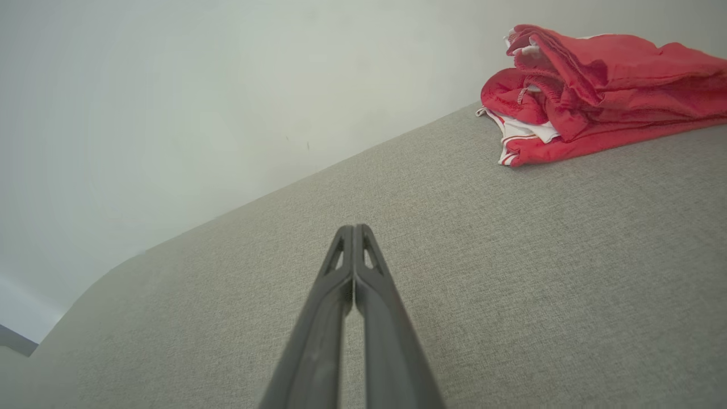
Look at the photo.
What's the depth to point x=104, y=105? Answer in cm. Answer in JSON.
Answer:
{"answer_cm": 57.8}
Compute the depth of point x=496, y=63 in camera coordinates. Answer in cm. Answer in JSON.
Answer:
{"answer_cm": 54.7}
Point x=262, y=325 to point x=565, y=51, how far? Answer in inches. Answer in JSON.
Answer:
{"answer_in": 13.8}
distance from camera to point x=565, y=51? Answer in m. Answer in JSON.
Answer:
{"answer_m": 0.225}
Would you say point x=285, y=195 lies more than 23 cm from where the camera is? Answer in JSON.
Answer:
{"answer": true}
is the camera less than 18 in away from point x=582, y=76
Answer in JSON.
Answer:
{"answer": true}
